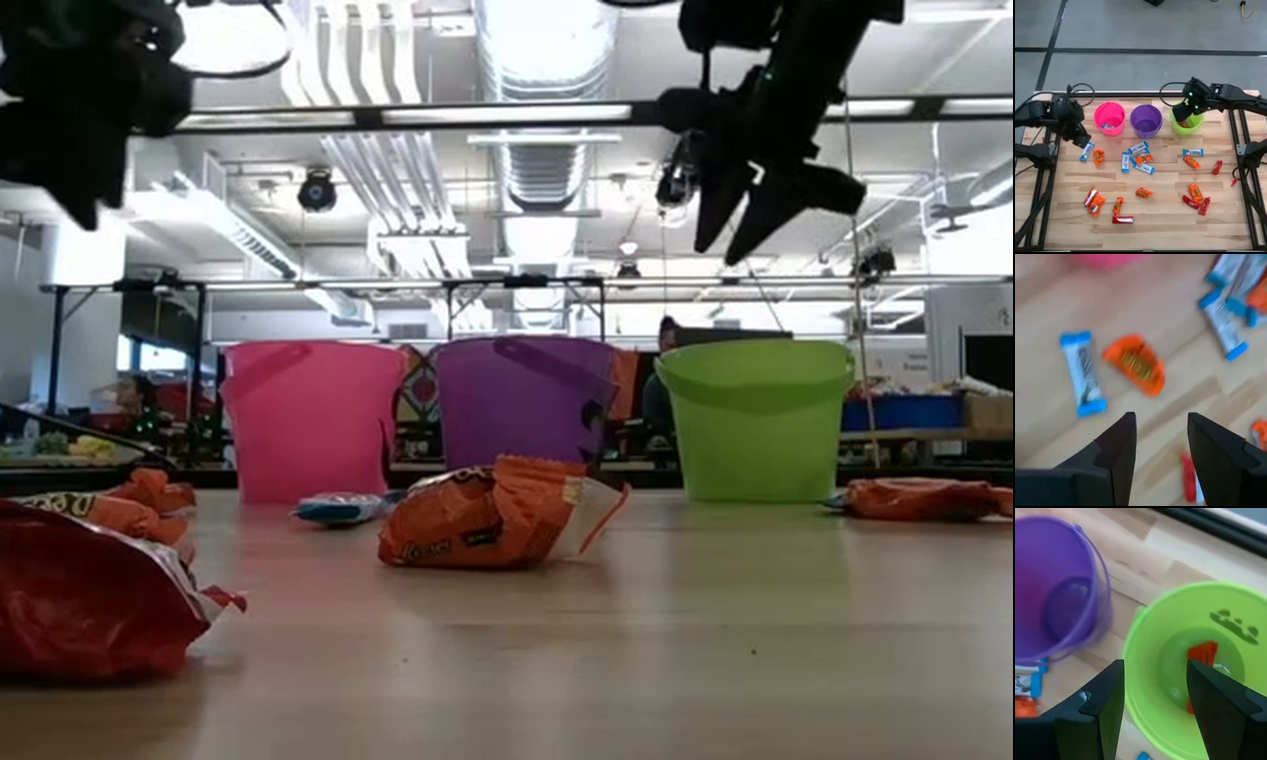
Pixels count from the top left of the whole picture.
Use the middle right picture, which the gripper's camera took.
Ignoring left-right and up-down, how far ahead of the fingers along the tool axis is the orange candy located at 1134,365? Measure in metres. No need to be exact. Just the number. 0.16
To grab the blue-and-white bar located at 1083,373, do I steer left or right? left
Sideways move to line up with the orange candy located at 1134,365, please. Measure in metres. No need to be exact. 0.02 left
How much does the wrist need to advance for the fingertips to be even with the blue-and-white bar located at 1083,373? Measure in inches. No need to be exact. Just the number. 6
